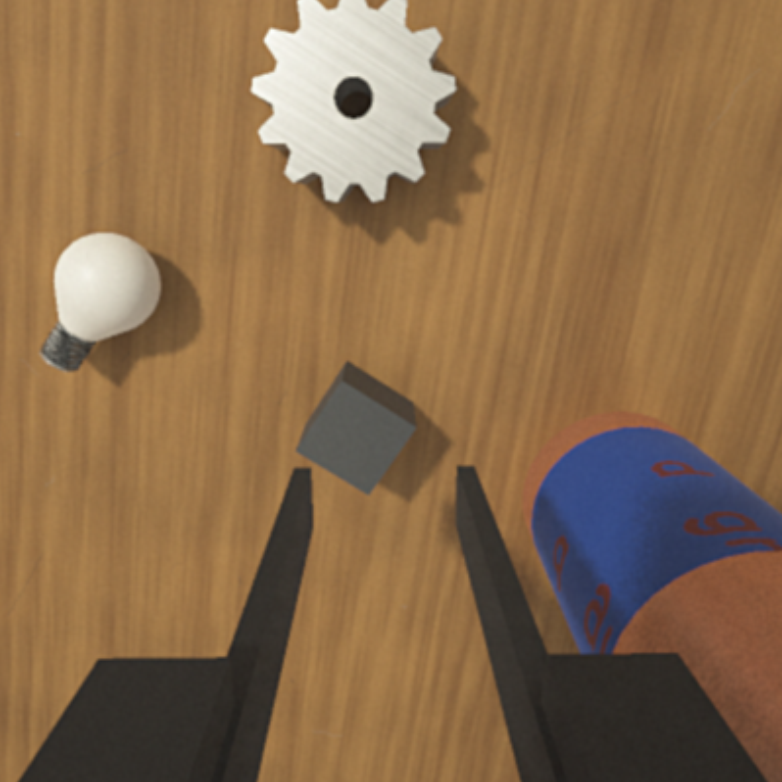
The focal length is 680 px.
To have my jaws aim straight at the bulb at (98,296), which way in my camera view: up or down? -> Up.
To have my jaws aim straight at the gear at (345,65), which way in my camera view: up or down? -> Up.
To have my jaws aim straight at point (83,163), which way in my camera view: up or down? -> Up.
How far forward until the jaws are level with the gear at (345,65)? -> 4cm.
Follow the gripper's pointing line: does it get within 1.3cm of point (283,391)? Yes or no? -> No.
Relative distance to fingertips: is the block at (357,428) or the bottle at (767,641) closer? -> The block.
In order to align with the bulb at (98,296), should the arm translate left or right? -> Left.
